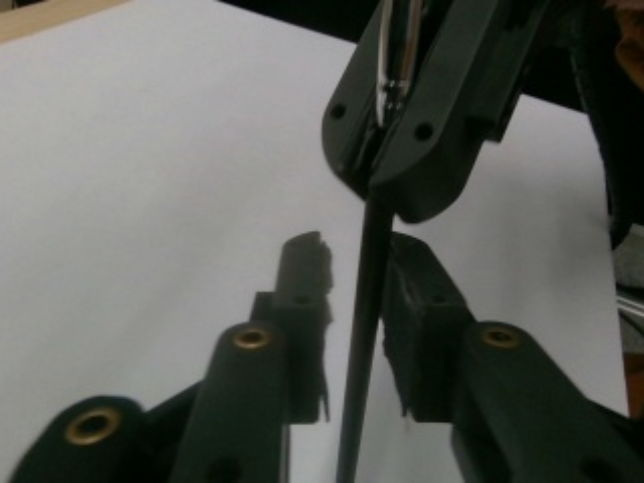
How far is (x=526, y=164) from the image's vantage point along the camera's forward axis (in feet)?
1.17

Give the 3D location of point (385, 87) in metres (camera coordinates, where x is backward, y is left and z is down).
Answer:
(-0.077, -0.011, -0.027)

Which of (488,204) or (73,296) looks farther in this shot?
(488,204)

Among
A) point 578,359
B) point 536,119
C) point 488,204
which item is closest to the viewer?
point 578,359

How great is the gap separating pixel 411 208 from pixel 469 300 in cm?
17.8

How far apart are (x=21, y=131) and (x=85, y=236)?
0.11 metres

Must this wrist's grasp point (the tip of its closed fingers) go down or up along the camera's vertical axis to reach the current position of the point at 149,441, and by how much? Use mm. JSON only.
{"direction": "down", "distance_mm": 21}

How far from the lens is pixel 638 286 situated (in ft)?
3.97

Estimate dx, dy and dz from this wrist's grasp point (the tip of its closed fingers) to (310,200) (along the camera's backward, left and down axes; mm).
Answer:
(-167, 14, -34)

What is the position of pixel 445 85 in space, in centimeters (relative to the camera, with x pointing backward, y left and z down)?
(-7.3, -2.1, -2.6)

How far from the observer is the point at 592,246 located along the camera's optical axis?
294 millimetres

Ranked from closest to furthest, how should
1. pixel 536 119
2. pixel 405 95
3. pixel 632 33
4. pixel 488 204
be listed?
1. pixel 405 95
2. pixel 632 33
3. pixel 488 204
4. pixel 536 119

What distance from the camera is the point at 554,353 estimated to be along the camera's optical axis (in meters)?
0.23

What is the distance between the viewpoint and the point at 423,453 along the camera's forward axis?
0.588 feet

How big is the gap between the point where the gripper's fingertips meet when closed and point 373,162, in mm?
41

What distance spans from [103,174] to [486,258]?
0.24m

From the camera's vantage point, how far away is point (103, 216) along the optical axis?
0.788 feet

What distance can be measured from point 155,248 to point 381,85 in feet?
0.61

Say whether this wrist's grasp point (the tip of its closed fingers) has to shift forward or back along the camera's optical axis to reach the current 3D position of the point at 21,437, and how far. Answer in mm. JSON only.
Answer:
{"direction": "forward", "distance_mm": 43}

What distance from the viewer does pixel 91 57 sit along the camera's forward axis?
365 millimetres

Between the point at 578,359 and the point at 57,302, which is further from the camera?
the point at 578,359

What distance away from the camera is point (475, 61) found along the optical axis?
0.07m

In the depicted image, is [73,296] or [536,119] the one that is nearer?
[73,296]

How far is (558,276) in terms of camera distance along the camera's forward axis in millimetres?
269

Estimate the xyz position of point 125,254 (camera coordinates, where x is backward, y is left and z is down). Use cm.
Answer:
(-22.4, 10.2, 0.7)

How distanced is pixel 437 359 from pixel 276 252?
17.3cm

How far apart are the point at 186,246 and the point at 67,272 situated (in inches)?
2.30
